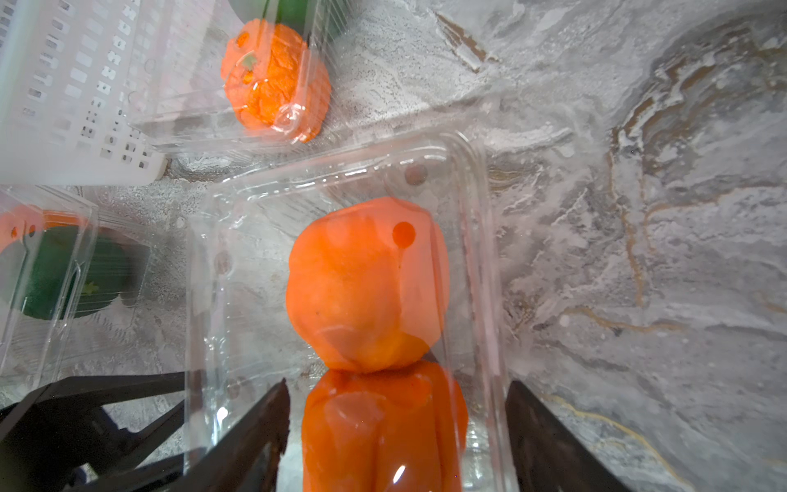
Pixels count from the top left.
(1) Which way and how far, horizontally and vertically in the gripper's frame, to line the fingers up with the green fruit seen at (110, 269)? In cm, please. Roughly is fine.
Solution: Go 24cm to the left and 3cm down.
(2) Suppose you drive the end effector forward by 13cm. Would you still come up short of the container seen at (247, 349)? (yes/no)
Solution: No
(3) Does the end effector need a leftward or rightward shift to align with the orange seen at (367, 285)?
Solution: The orange seen at (367, 285)? left.
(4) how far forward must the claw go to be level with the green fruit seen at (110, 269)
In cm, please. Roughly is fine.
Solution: About 13cm along the axis.
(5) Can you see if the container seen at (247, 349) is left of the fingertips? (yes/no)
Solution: Yes
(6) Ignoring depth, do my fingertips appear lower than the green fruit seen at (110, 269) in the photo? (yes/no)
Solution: Yes.
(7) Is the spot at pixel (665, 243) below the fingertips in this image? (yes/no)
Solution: No.
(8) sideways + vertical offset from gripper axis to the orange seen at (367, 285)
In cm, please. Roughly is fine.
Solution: The in-plane displacement from the gripper axis to the orange seen at (367, 285) amounts to 1cm to the left and 2cm up.
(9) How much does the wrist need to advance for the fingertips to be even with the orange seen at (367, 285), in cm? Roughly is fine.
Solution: 3cm or so.
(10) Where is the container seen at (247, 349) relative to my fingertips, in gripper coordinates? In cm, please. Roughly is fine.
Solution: It's 11cm to the left, 7cm down and 9cm forward.
